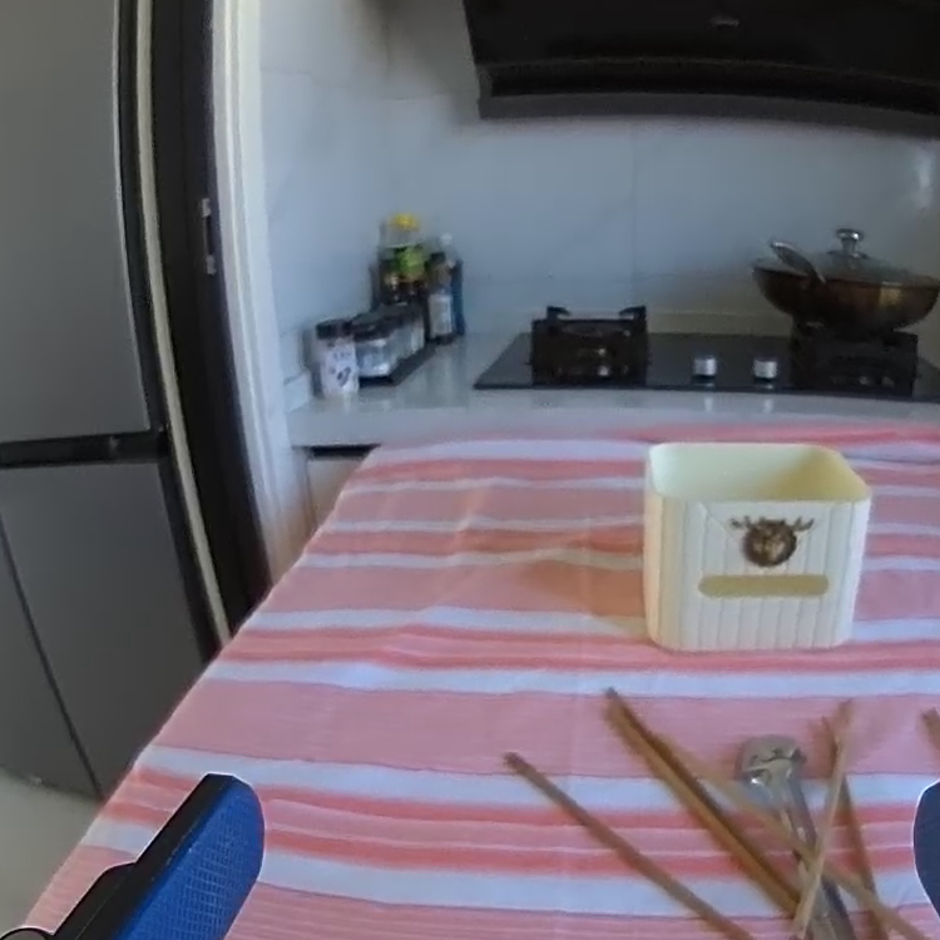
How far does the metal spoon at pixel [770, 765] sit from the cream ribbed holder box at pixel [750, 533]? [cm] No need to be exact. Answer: 16 cm
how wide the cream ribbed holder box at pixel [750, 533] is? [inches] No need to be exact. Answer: 6 in
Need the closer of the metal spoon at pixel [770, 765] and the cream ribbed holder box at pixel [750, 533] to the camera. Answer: the metal spoon
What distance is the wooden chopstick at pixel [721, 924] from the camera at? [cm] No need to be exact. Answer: 36 cm
